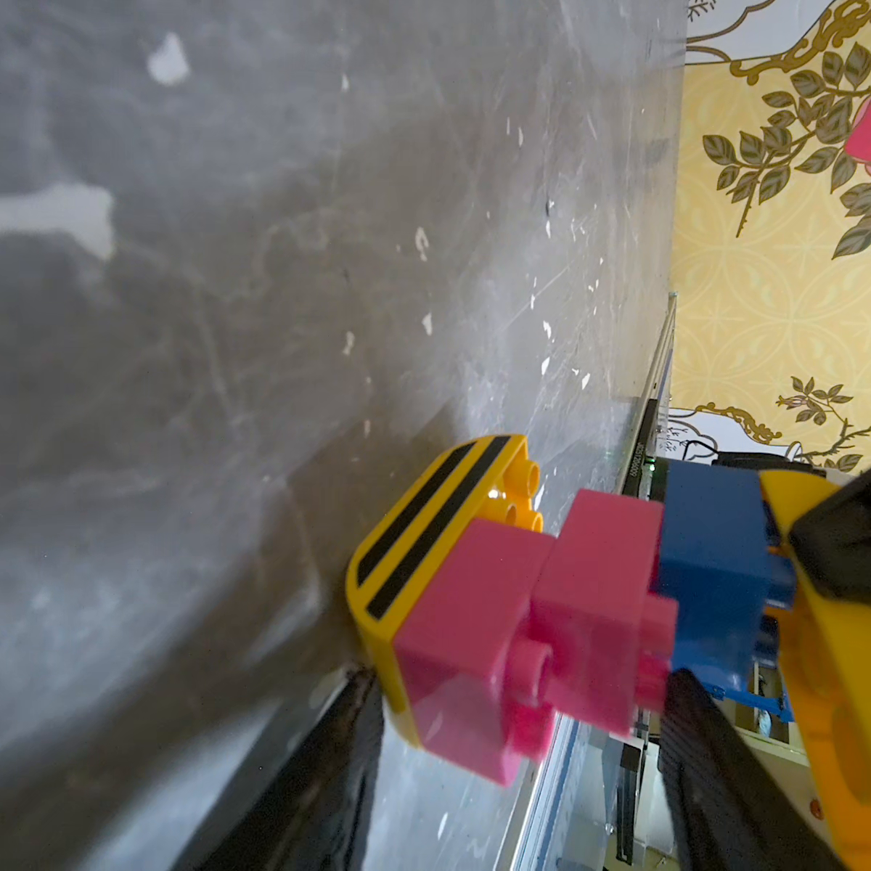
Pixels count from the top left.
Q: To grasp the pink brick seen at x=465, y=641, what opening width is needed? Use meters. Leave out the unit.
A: 0.026
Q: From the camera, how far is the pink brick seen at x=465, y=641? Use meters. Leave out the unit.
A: 0.080
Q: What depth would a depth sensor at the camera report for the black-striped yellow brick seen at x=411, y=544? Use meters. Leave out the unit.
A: 0.097
